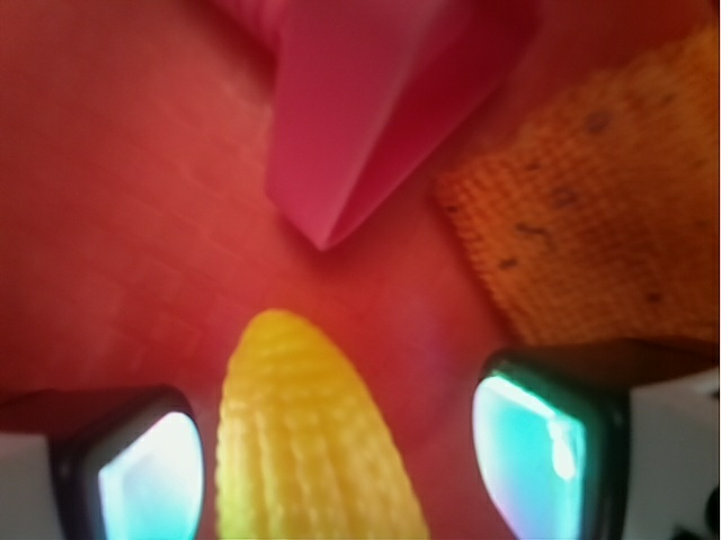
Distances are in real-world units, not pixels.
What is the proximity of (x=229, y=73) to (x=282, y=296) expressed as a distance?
4.2 cm

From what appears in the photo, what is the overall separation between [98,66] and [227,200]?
35 millimetres

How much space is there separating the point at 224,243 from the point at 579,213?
64 mm

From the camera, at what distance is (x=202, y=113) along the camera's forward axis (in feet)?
0.218

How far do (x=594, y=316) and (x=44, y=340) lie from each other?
105 millimetres

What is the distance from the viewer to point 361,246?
2.84 inches

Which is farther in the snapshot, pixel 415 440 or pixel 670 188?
pixel 415 440

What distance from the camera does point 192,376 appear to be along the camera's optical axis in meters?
0.073

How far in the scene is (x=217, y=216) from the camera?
0.069 meters

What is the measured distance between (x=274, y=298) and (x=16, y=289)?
0.052 m

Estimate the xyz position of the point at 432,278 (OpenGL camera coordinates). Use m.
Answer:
(0.018, -0.001, -0.074)

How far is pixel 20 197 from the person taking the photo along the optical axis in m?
0.066

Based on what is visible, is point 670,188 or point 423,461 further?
point 423,461

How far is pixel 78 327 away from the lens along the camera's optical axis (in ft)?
0.232

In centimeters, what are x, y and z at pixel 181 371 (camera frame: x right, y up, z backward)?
(-3.2, -1.9, -7.3)

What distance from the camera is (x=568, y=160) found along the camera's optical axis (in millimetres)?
61

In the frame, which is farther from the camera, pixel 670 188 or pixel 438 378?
pixel 438 378

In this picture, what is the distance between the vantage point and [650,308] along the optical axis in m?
0.060

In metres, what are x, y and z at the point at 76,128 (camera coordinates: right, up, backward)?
(-0.050, 0.027, -0.066)

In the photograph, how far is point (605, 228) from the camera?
6.0 cm

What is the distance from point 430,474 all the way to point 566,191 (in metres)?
0.064
